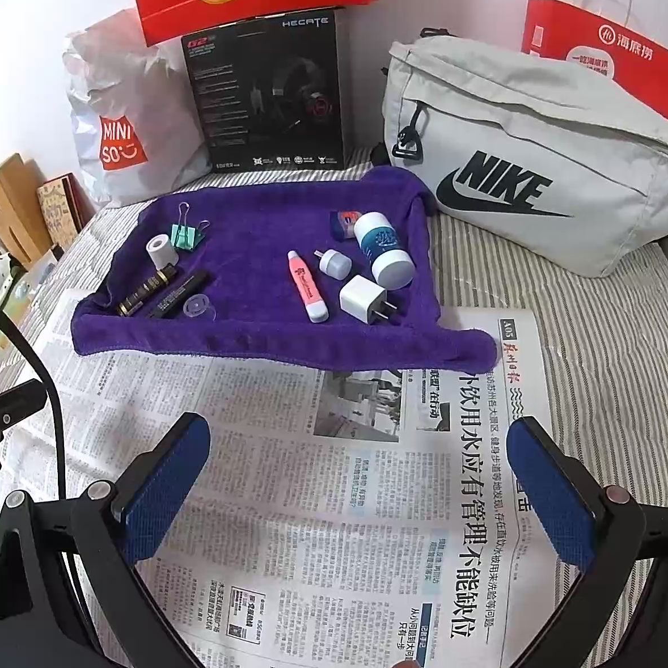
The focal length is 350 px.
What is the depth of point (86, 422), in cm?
23.3
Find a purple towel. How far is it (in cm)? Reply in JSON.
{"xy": [259, 223], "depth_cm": 38.3}
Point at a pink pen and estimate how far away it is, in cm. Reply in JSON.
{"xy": [316, 308], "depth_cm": 28.7}
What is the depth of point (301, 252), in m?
0.348
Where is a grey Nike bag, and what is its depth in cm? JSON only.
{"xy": [536, 149], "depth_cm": 27.4}
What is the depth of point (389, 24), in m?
0.354
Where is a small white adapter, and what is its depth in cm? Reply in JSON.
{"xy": [363, 300], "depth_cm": 27.2}
